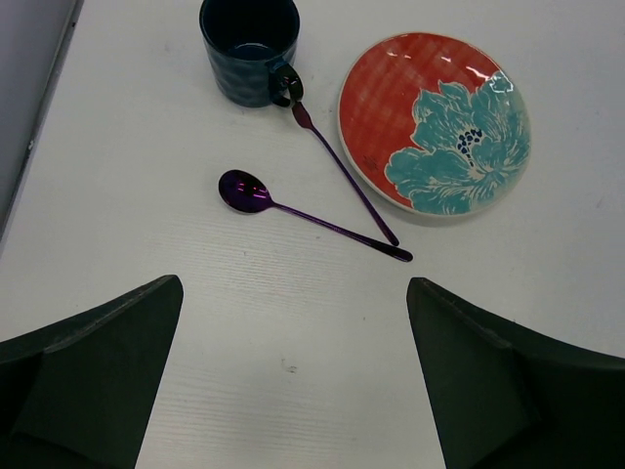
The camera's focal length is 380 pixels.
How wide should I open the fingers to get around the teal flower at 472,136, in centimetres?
roughly 15.7 centimetres
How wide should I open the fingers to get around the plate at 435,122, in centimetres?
roughly 21.0 centimetres
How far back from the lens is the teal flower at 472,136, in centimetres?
roughly 41.9 centimetres
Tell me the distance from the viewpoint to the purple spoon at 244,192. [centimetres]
roughly 36.7 centimetres
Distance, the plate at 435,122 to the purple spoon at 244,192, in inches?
roughly 8.8 inches
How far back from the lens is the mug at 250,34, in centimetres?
roughly 39.9 centimetres
